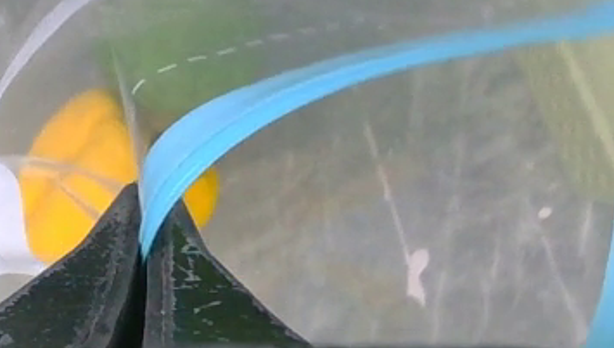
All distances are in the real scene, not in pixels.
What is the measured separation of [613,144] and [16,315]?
35.5cm

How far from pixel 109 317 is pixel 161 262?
2.0 centimetres

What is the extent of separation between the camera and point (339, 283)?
17.99 inches

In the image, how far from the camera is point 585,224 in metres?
0.474

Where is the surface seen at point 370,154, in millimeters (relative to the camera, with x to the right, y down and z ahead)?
(36, -12, 455)

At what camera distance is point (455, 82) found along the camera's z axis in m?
0.459

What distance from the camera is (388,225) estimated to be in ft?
1.505

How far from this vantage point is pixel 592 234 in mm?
474

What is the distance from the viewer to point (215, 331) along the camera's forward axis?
0.080m

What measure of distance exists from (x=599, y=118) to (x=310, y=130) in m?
0.152

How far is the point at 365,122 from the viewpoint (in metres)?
0.453

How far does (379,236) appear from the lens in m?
0.458

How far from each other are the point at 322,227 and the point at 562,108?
14.7 cm

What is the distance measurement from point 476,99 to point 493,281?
0.352ft

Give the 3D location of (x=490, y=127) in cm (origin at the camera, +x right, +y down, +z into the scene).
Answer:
(10.5, -2.9, 46.3)

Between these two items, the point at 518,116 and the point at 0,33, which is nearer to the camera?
the point at 0,33

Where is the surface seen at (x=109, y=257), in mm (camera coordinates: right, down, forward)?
(-27, 12, 102)

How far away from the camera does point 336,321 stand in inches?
18.04

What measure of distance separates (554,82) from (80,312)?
0.376 m
